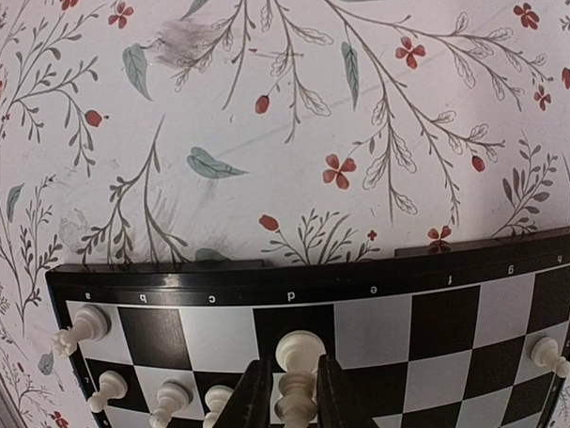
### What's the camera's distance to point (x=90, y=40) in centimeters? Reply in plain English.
It's roughly 13 cm from the lens.

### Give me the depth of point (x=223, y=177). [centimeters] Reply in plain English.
13 cm or so.

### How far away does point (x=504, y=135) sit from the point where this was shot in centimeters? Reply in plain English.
Estimated at 12 cm.

